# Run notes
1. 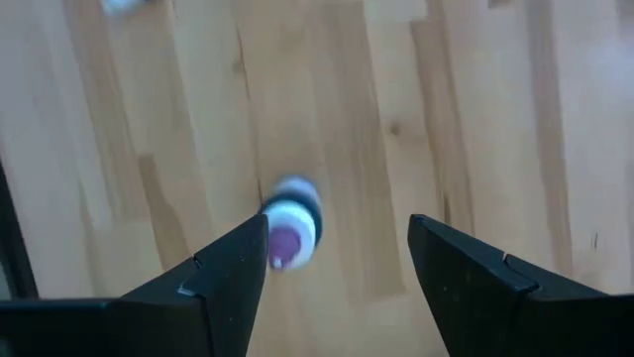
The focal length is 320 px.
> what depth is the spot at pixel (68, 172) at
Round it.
23 cm
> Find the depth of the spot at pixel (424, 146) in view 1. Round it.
23 cm
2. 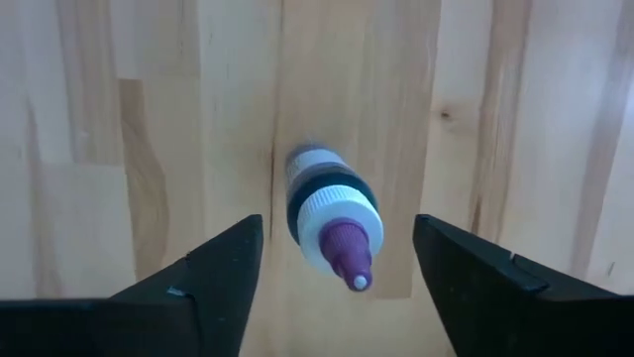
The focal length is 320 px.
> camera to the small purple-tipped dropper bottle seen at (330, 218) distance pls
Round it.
10 cm
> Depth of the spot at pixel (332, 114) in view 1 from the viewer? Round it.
23 cm
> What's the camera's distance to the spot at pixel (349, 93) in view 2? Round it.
19 cm
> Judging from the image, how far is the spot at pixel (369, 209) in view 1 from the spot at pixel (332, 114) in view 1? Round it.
7 cm
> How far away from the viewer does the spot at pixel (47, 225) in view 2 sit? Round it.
18 cm
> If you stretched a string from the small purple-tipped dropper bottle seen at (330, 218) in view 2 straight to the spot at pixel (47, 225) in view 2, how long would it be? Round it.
18 cm
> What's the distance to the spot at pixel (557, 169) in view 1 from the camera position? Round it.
24 cm
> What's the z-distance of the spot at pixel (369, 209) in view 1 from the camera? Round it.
24 cm
